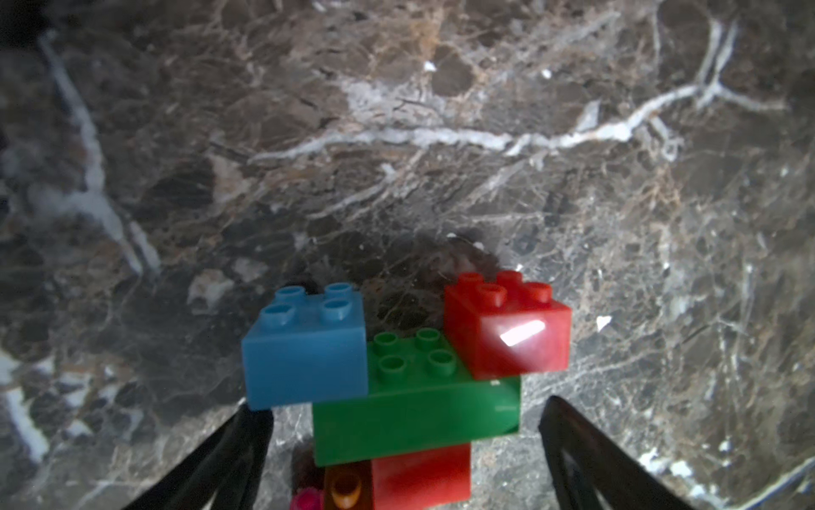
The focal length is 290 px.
| claw tip to the green brick at (425,408) distance | 0.016 m. |
| claw tip to the blue brick at (304,349) distance | 0.042 m. |
